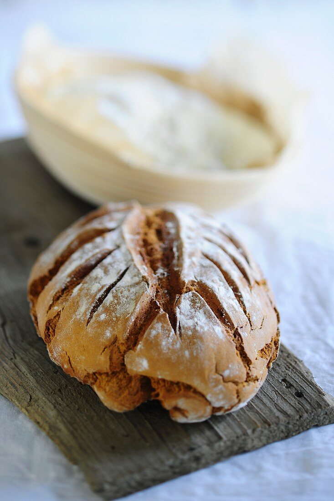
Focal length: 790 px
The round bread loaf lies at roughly 609 mm from the camera.
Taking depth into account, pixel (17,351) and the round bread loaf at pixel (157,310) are 139 mm apart.
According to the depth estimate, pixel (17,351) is 669 mm from the camera.
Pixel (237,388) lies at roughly 595 mm from the camera.
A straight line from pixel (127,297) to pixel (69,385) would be 88 mm long.
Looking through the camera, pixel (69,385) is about 635 mm away.
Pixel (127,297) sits 617 mm from the camera.
